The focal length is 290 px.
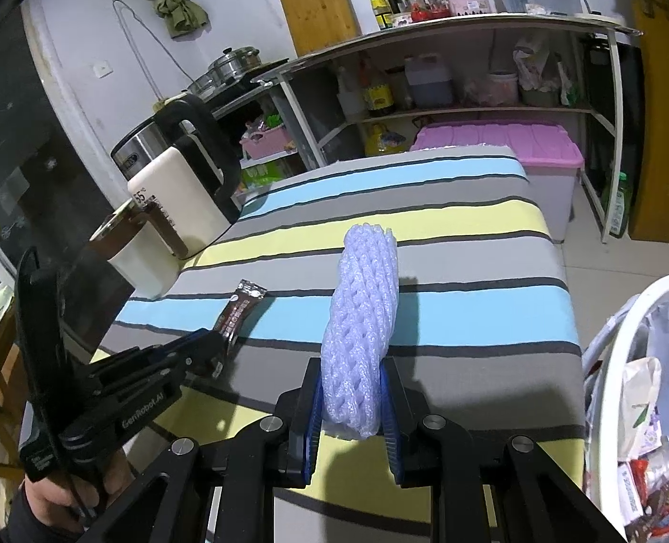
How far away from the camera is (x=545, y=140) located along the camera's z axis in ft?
2.13

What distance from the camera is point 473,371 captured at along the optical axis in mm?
146

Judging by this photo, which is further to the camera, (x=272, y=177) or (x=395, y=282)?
(x=272, y=177)

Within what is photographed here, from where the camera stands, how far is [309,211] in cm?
35.6

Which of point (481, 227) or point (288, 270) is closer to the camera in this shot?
point (481, 227)

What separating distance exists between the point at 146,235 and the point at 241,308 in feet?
0.74

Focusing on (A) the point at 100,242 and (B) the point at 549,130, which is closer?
(A) the point at 100,242

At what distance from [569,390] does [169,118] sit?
1.648 feet

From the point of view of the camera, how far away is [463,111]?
0.86 m

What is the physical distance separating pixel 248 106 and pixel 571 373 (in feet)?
4.19

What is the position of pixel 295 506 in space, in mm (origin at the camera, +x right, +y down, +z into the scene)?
(-24, 130, 123)

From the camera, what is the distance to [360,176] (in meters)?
0.37

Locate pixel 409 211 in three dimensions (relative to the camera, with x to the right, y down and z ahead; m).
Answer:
(0.073, -0.059, 0.276)

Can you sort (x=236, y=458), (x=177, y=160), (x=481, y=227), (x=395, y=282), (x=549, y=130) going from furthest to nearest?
(x=549, y=130) → (x=177, y=160) → (x=481, y=227) → (x=395, y=282) → (x=236, y=458)

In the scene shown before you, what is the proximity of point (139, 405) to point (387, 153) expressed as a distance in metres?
1.24

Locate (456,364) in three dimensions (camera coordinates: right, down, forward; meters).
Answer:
(0.070, 0.053, 0.152)

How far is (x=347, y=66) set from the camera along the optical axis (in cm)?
95.0

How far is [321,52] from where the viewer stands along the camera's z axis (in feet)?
2.23

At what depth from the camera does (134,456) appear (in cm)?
18.2

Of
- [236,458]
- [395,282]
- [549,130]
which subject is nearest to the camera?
[236,458]

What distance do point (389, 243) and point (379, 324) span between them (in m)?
0.06

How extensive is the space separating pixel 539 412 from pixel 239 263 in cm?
32.4

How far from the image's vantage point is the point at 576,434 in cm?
9.2
